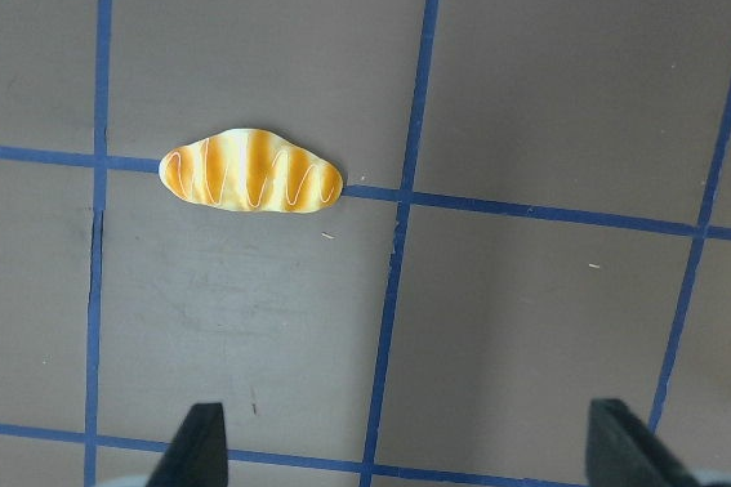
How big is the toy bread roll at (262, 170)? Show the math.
Physical size ≈ 13.6 cm
Edge pixels: (159, 168), (340, 172)
Apparent size = √((340 − 159)² + (172 − 168)²) = 181 px
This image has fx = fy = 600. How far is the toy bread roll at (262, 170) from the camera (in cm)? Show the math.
Depth = focal length × physical size ÷ apparent size = 600 × 13.6 ÷ 181 = 45.1 cm
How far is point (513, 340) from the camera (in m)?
0.505
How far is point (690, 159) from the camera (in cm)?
47.2
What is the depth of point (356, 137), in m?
0.468
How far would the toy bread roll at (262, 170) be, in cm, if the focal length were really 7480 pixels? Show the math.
Depth = focal length × physical size ÷ apparent size = 7480 × 13.6 ÷ 181 = 562.0 cm
